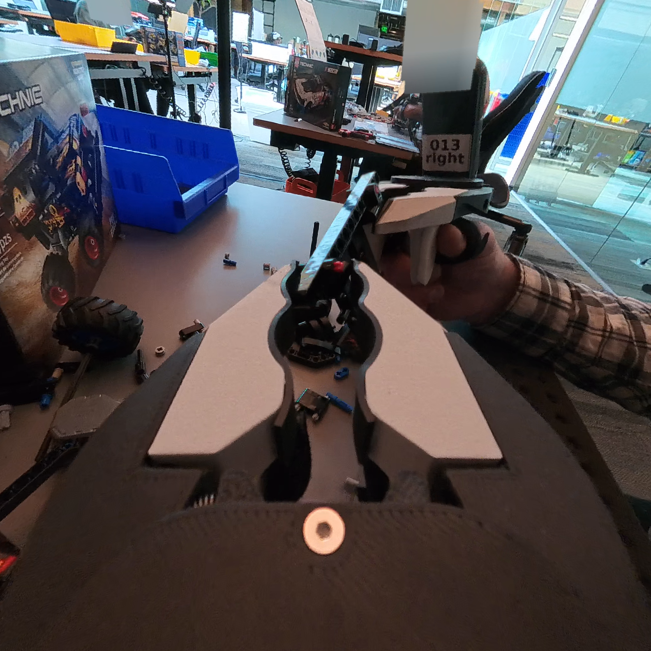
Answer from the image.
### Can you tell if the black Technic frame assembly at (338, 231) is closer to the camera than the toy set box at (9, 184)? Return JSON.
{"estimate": true}

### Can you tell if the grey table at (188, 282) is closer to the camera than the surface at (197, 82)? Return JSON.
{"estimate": true}

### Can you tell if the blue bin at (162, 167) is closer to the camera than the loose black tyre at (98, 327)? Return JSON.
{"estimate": false}

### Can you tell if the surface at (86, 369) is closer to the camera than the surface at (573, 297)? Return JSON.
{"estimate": true}

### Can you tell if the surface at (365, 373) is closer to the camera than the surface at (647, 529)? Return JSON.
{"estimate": true}

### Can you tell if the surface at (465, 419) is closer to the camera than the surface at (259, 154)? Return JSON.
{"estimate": true}

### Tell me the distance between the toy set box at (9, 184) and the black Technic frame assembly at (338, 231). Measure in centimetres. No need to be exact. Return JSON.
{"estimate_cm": 21}

